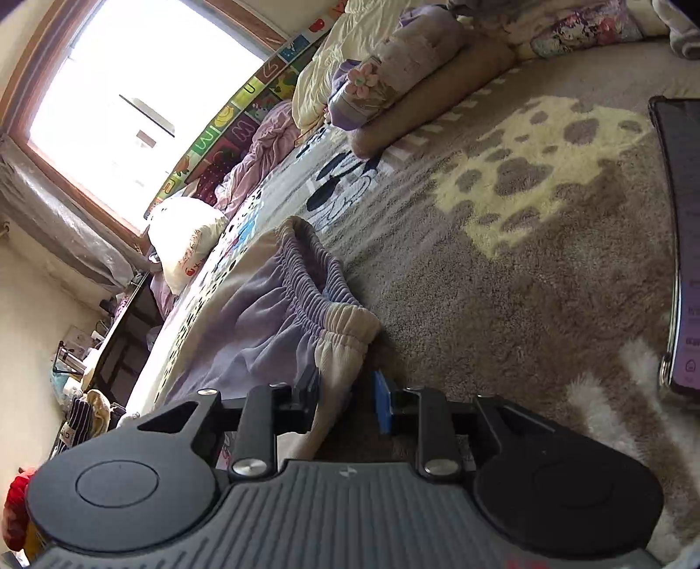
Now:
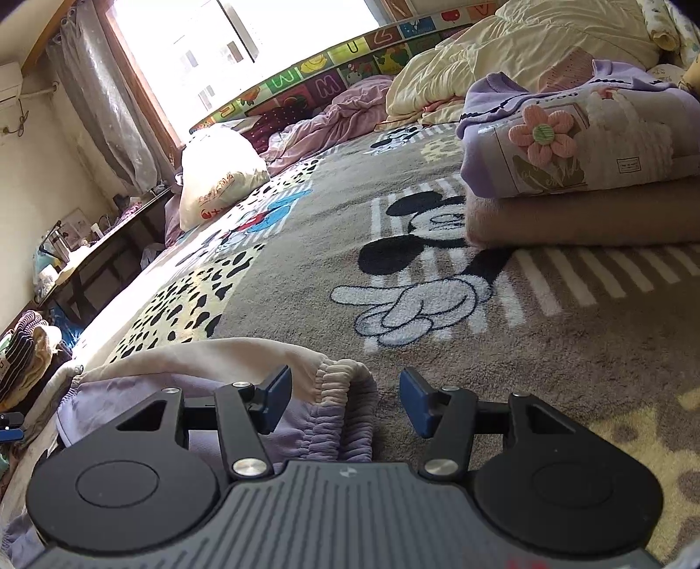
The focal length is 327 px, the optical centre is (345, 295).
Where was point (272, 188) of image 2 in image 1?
[235, 224]
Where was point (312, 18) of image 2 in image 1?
[206, 79]
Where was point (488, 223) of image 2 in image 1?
[363, 143]
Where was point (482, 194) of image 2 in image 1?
[350, 128]
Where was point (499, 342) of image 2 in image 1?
[383, 183]
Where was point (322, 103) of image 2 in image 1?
[245, 146]
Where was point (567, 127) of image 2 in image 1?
[369, 70]
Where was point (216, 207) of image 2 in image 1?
[196, 261]
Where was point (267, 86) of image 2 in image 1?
[193, 151]
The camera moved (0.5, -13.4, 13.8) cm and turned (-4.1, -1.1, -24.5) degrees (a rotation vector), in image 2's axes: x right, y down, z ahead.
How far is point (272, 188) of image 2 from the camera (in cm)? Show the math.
Match in image 1: (235, 224)
Lens distortion: too large to triangulate
Depth ≈ 90.4 cm
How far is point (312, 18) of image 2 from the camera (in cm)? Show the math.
Match in image 1: (206, 79)
Lens distortion: too large to triangulate
Depth ≈ 119.1 cm
